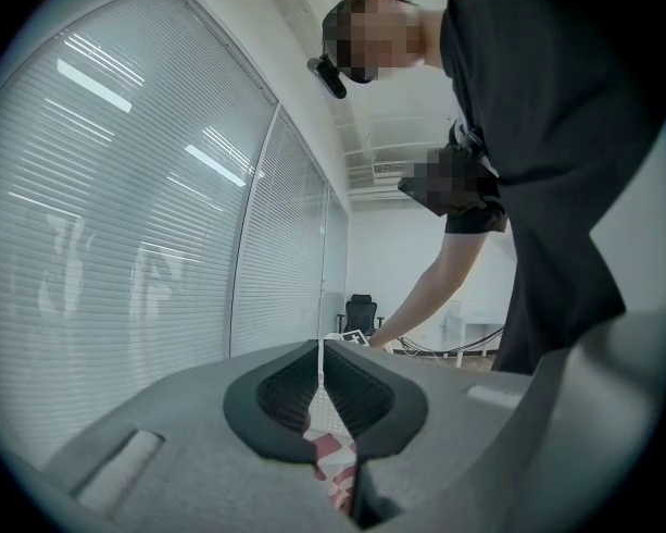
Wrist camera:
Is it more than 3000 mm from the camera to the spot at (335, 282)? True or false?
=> False
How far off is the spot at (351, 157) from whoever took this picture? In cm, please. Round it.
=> 251 cm
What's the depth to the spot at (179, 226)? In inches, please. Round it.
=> 18 in
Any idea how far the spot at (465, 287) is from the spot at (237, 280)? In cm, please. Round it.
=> 308 cm
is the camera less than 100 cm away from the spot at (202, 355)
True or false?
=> True
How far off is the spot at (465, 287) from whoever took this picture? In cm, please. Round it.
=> 228 cm
